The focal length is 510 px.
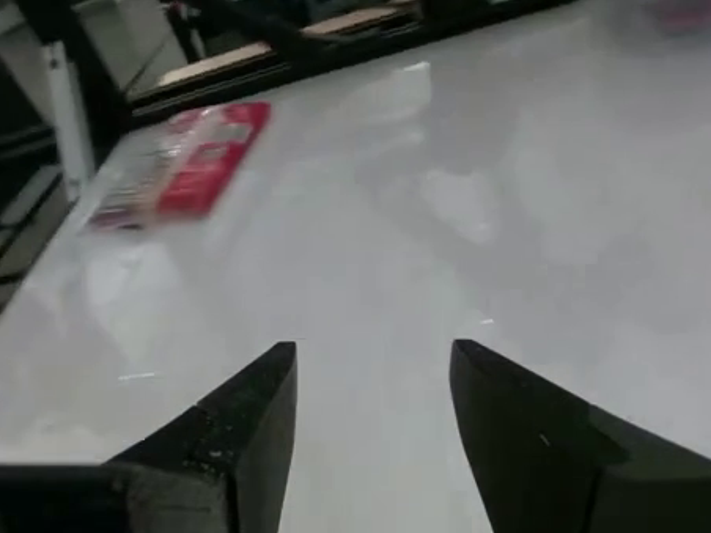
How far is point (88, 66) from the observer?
0.470 metres

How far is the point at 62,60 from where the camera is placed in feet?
1.473

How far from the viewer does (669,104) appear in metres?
0.302

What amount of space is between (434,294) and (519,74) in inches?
8.58

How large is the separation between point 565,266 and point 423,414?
0.315 feet

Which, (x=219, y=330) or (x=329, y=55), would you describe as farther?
(x=329, y=55)

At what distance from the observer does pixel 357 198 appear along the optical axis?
1.033 ft

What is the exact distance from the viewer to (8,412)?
256 mm

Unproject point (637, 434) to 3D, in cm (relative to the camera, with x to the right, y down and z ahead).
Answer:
(3.6, 2.2, 6.7)

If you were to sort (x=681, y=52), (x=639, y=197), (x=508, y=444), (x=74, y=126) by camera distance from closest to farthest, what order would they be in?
(x=508, y=444)
(x=639, y=197)
(x=681, y=52)
(x=74, y=126)

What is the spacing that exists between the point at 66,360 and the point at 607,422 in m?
0.285

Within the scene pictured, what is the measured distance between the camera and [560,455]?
0.067m

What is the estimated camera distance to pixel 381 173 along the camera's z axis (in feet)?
1.078

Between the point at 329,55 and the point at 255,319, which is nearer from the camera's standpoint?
the point at 255,319

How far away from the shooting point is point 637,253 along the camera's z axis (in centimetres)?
23.0

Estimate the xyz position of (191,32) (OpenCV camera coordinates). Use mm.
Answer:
(-772, -1099, 2335)

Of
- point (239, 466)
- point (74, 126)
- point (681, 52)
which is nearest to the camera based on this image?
point (239, 466)

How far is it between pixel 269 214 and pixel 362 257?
86 millimetres

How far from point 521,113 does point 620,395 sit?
0.210m

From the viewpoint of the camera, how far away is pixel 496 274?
242 millimetres

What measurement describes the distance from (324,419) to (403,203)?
0.465 feet

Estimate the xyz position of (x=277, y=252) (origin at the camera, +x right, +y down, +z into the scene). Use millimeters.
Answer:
(-46, -8, 297)

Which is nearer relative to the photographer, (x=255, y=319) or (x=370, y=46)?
(x=255, y=319)
